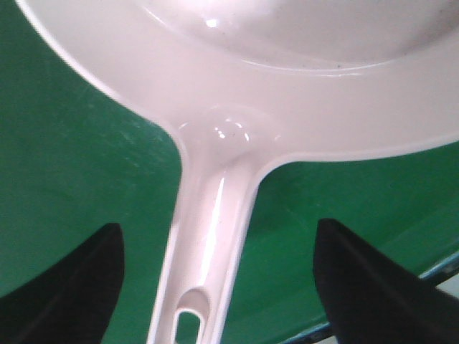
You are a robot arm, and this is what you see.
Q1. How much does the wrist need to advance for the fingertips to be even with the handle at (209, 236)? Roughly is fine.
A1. 2 centimetres.

